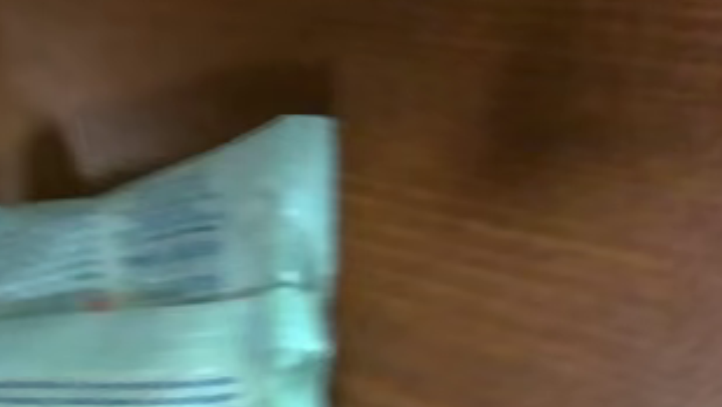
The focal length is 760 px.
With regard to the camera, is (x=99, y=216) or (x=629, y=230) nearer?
(x=629, y=230)

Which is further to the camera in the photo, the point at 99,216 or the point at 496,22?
the point at 99,216

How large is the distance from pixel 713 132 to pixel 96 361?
0.116 m

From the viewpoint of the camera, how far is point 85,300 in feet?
0.512

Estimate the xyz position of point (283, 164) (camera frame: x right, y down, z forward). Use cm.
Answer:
(-1.6, -0.8, 15.2)

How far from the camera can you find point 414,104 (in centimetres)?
14.9

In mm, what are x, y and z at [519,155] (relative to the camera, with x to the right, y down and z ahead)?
(27, -8, 143)

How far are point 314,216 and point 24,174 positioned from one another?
0.286 ft

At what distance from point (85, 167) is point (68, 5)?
0.038m

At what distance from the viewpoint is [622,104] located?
0.136 metres

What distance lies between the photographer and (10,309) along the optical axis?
16.1cm

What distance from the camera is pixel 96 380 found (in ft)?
0.471

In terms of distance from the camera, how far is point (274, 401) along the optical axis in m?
0.138

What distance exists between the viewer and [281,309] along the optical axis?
14.3cm

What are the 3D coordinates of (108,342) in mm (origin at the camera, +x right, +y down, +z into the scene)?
(-51, 28, 147)

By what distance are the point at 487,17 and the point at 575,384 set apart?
0.068 meters

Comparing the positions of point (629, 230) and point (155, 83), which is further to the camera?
point (155, 83)

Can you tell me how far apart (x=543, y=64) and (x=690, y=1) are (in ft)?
0.074

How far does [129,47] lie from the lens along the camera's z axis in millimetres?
170

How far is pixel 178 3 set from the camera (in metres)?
0.163

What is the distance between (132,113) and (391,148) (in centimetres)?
6.3
